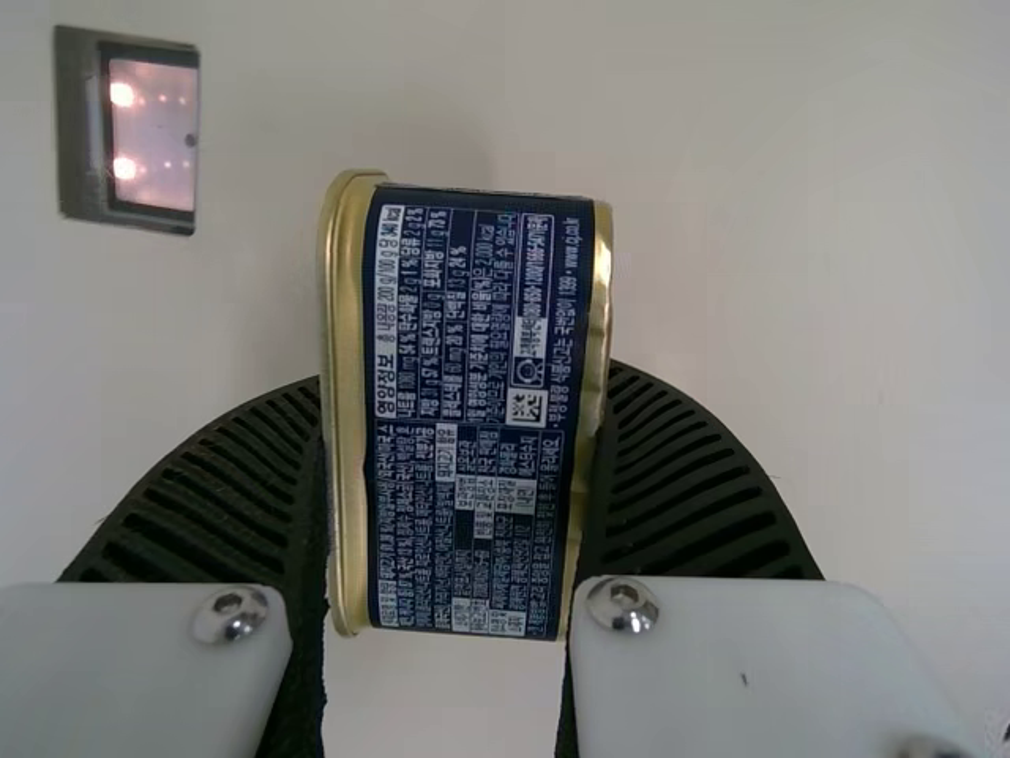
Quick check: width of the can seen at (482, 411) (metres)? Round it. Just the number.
0.05

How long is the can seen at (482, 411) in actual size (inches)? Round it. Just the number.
3

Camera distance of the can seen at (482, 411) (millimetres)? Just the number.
105

